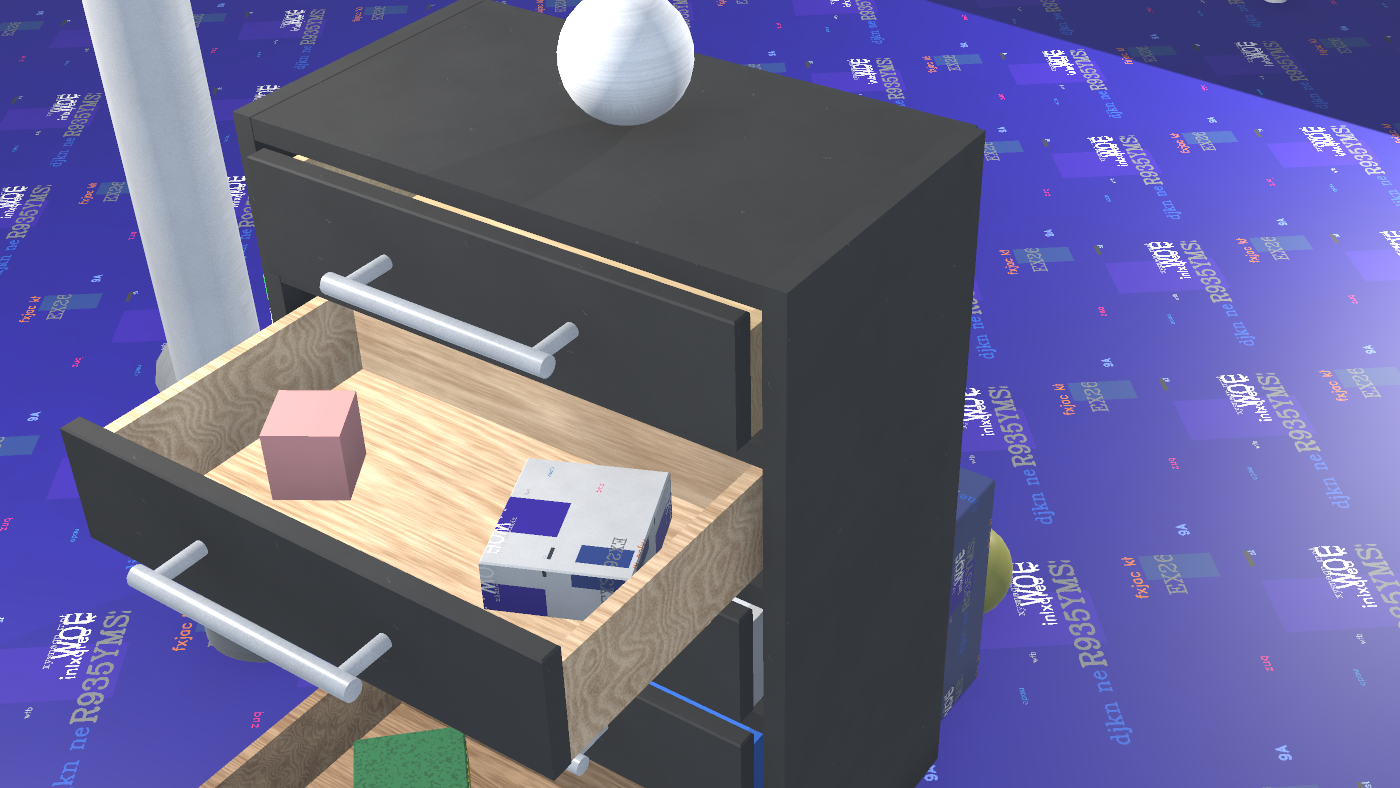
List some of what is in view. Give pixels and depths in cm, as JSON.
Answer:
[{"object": "box", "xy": [573, 537], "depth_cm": 80.6}]

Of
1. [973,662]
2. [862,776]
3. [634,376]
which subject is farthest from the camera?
[973,662]

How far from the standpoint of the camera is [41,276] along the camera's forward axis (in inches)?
63.27

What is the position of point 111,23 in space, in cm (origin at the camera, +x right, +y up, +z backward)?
(-31.5, 19.8, -92.9)

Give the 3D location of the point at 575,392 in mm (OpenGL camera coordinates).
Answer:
(-60, 1, -831)

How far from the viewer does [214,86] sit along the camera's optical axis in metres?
1.949

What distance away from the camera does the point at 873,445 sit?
0.846 metres

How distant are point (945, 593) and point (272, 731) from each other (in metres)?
0.403

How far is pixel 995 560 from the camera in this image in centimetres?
115.6

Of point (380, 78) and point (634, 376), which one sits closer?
point (634, 376)

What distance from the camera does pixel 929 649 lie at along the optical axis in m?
1.009

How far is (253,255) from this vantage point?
5.348ft

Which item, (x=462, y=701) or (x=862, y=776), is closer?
(x=462, y=701)

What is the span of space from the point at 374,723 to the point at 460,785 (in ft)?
0.361

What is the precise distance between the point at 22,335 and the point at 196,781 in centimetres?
59.8

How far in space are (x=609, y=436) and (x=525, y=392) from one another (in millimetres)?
55

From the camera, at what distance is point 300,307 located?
0.933 m

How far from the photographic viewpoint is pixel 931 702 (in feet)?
3.417
